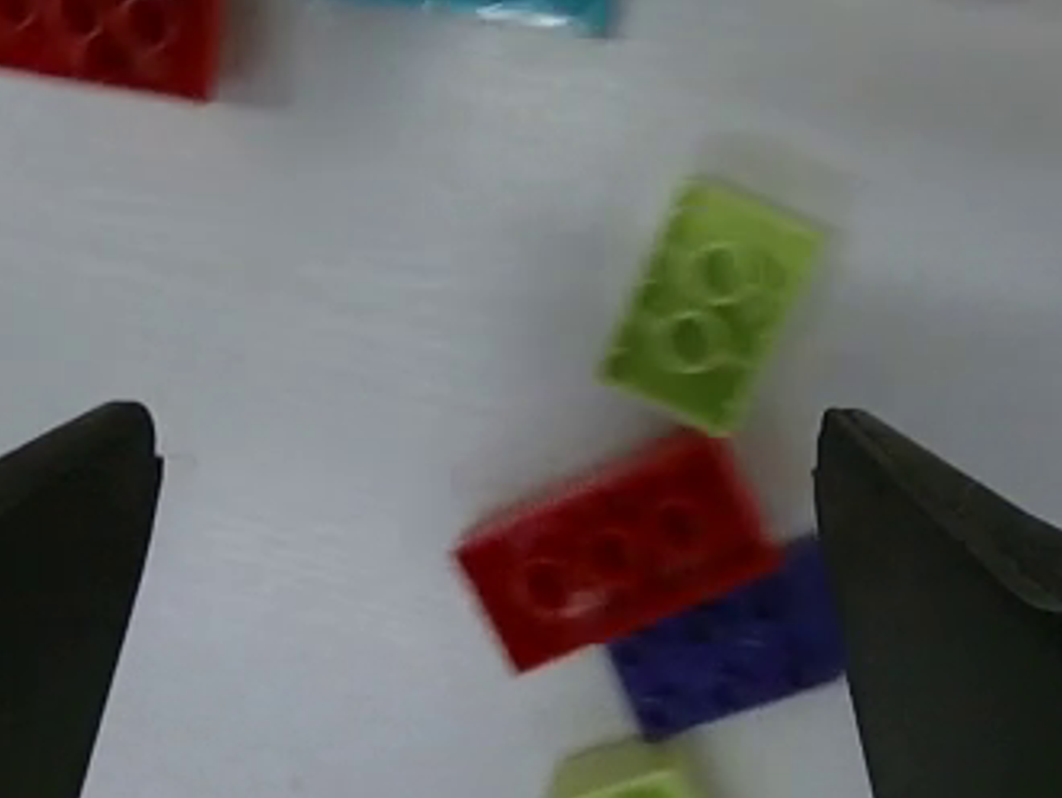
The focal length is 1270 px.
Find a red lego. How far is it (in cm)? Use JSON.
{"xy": [648, 538], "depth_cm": 27.1}
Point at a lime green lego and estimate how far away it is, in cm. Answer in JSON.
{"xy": [735, 259], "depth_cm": 26.1}
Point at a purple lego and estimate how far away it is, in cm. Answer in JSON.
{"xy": [764, 645], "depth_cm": 28.0}
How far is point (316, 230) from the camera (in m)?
0.293
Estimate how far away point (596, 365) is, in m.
0.288
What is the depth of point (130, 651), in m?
0.315
